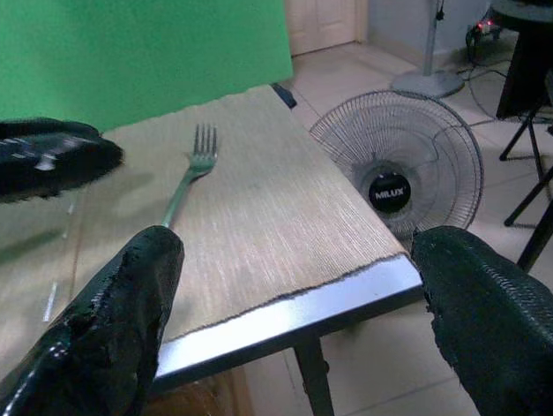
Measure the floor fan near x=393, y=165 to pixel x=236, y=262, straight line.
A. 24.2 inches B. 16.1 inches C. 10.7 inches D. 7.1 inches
A. 24.2 inches
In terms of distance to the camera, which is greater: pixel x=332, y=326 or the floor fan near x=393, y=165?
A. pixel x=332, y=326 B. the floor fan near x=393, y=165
B. the floor fan near x=393, y=165
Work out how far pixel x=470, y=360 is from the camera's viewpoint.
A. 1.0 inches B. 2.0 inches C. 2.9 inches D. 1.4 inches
C. 2.9 inches
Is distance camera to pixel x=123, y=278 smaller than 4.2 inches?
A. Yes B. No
A. Yes
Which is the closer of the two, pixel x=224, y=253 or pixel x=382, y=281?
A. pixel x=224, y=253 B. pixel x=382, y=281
B. pixel x=382, y=281
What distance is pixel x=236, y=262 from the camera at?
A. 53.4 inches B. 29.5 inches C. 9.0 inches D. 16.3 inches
C. 9.0 inches
